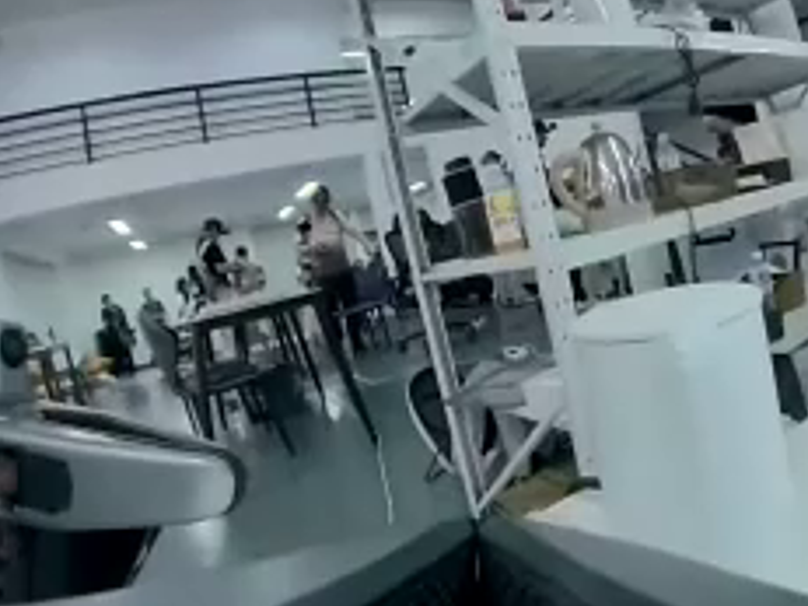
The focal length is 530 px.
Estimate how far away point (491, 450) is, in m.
1.564
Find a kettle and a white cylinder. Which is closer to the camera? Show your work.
Kettle: at (606, 176), depth ≈ 110.9 cm
White cylinder: at (676, 369), depth ≈ 28.9 cm
Depths: 28.9 < 110.9
Closer to the camera: white cylinder
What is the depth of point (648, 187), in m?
1.132
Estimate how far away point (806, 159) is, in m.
1.516
